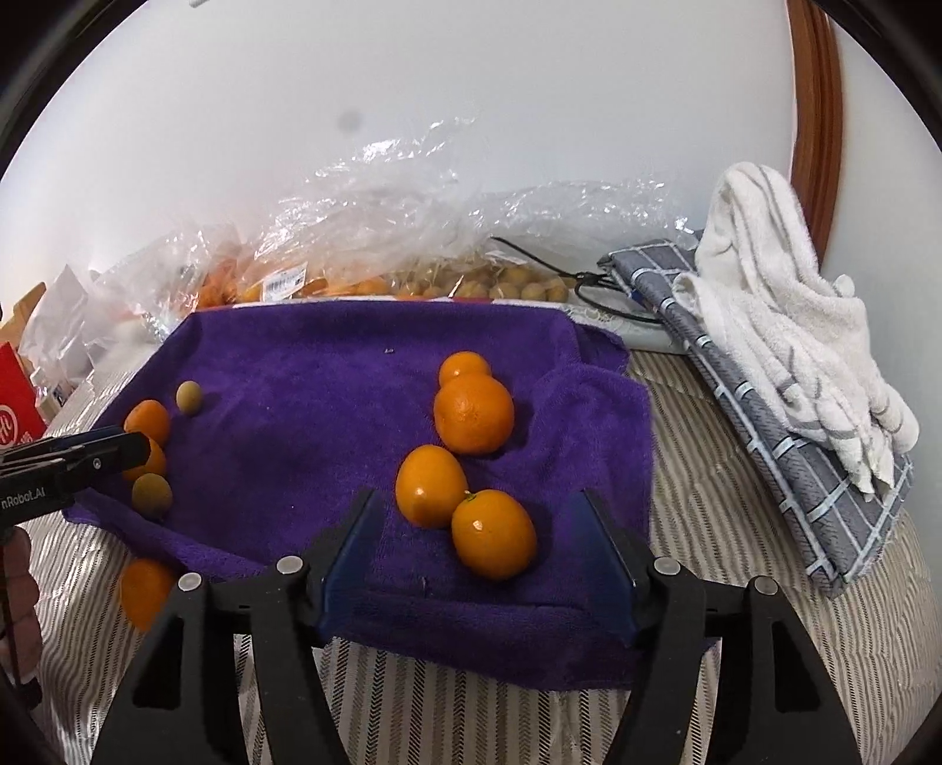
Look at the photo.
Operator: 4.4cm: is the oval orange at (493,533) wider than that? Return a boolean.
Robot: False
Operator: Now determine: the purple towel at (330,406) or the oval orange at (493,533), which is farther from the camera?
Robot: The purple towel is further away.
